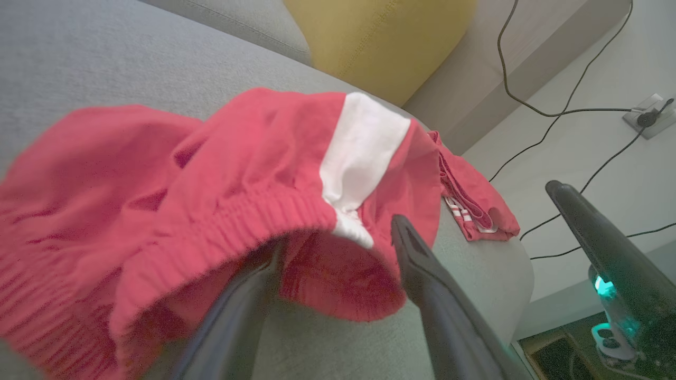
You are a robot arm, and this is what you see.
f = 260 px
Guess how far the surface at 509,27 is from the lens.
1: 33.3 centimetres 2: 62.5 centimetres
2: 62.5 centimetres
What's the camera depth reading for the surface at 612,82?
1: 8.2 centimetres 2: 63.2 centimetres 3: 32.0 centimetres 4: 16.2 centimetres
2: 63.2 centimetres
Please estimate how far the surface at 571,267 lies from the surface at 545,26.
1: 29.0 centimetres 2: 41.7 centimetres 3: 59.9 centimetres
3: 59.9 centimetres
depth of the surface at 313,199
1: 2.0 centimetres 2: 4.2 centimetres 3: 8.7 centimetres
3: 8.7 centimetres
